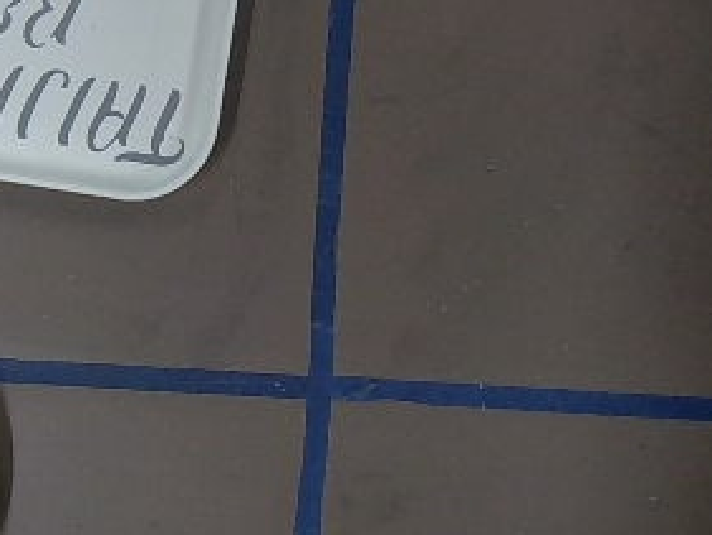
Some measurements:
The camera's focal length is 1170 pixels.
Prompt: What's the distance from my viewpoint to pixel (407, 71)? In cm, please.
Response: About 48.6 centimetres.

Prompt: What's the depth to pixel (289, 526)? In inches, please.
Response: About 19.2 inches.

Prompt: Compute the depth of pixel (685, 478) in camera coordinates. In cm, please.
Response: About 50.8 centimetres.

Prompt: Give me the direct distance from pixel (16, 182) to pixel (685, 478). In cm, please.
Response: About 30.4 centimetres.

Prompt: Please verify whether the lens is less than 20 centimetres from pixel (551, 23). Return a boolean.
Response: False

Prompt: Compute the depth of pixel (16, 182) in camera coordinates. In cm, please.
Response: About 46.9 centimetres.

